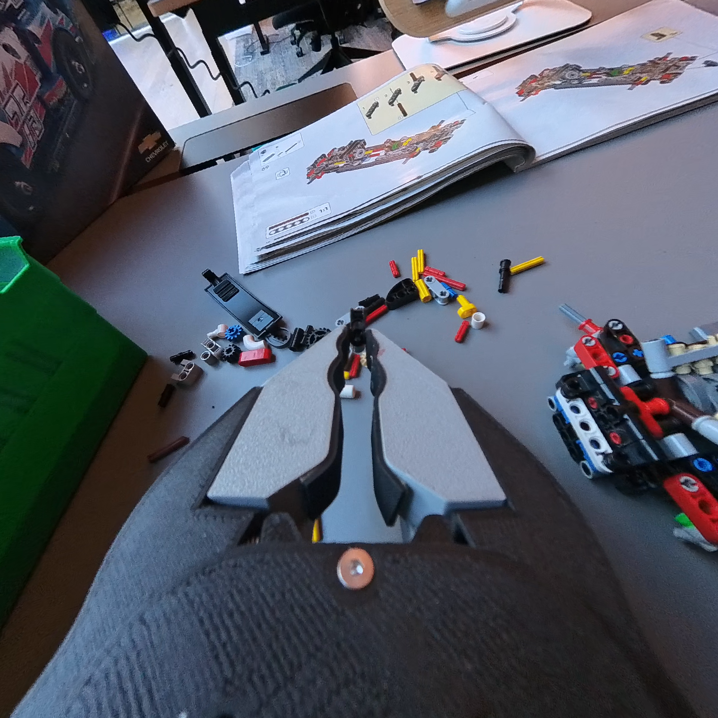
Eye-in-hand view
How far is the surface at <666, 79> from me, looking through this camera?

27.0 cm

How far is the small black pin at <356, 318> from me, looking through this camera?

14.9 cm

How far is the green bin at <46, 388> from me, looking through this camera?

17.2 cm

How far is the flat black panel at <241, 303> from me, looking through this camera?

24.6 cm

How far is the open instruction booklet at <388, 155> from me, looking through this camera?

29.0 cm

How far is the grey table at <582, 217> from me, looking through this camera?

21.9 cm

